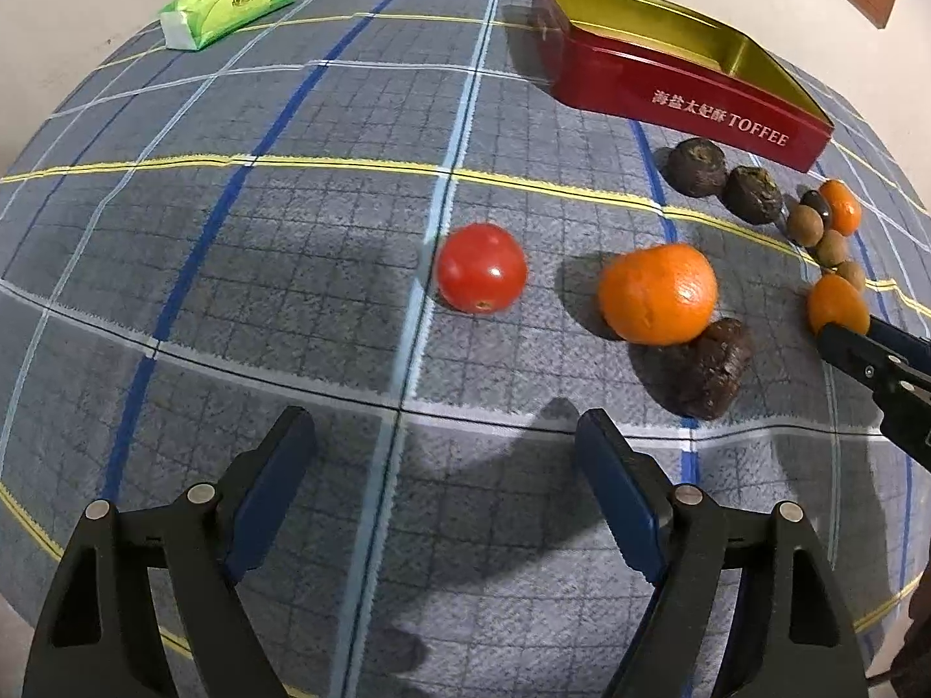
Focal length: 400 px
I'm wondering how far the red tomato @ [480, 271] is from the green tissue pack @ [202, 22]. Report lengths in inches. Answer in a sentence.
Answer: Going straight from the green tissue pack @ [202, 22] to the red tomato @ [480, 271] covers 15.3 in.
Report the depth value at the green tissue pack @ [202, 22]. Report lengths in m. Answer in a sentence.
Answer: Seen from the camera, the green tissue pack @ [202, 22] lies at a depth of 0.261 m.
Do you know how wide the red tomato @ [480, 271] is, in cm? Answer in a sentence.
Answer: The real width of the red tomato @ [480, 271] is roughly 2.9 cm.
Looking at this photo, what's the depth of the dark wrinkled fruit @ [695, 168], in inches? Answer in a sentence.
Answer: Measured from the camera, the dark wrinkled fruit @ [695, 168] is 6.5 in away.
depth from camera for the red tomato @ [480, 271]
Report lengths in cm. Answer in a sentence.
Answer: Looking through the camera, the red tomato @ [480, 271] is about 12.1 cm away.
